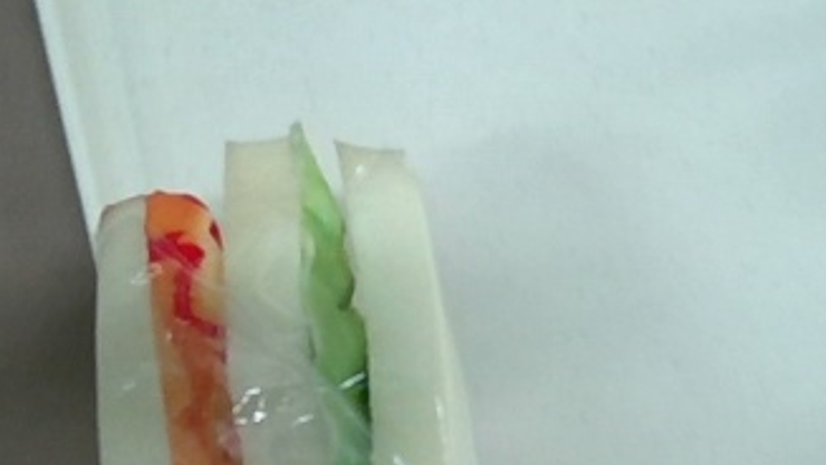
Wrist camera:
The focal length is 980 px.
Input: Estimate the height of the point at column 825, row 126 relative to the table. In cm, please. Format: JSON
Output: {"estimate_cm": 0.0}
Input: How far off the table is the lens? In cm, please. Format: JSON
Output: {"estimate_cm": 21.3}
